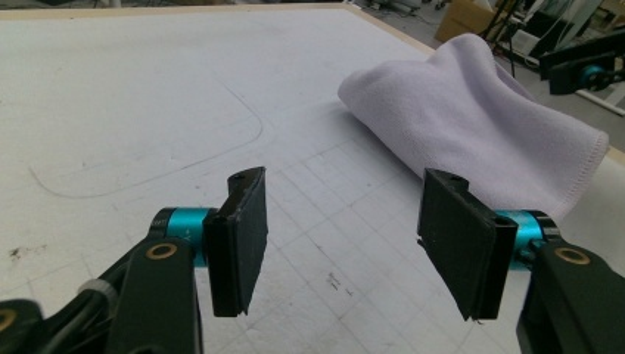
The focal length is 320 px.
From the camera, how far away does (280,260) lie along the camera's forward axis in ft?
0.56

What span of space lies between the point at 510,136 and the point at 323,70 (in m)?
0.20

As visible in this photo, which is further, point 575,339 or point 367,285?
point 367,285

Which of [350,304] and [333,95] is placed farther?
[333,95]

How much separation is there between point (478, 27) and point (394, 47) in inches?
98.24

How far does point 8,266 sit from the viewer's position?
13.7 centimetres

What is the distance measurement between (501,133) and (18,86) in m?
0.35

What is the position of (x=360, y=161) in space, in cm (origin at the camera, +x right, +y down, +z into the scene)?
(3.7, -1.2, 24.8)

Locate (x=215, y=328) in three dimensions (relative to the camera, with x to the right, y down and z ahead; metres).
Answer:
(-0.042, 0.066, 0.139)

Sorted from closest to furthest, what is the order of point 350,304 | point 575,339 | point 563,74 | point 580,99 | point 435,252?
point 575,339 < point 435,252 < point 350,304 < point 563,74 < point 580,99

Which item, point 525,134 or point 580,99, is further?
point 580,99

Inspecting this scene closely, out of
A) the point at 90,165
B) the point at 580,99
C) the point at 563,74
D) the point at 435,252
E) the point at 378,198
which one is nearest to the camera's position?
the point at 435,252

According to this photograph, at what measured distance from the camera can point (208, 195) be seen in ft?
0.62

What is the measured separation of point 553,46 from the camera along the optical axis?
8.859 feet

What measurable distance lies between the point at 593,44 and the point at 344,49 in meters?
0.25

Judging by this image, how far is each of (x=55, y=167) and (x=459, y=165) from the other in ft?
0.81

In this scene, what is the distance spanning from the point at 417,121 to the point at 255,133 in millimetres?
120

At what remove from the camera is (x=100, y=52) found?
272 millimetres

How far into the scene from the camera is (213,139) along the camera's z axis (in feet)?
0.74

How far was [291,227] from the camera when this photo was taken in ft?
0.61

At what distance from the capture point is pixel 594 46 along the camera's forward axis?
24.3 cm

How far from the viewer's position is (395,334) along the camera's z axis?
0.512 feet

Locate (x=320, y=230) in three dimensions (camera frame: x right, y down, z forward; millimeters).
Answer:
(5, 32, 191)
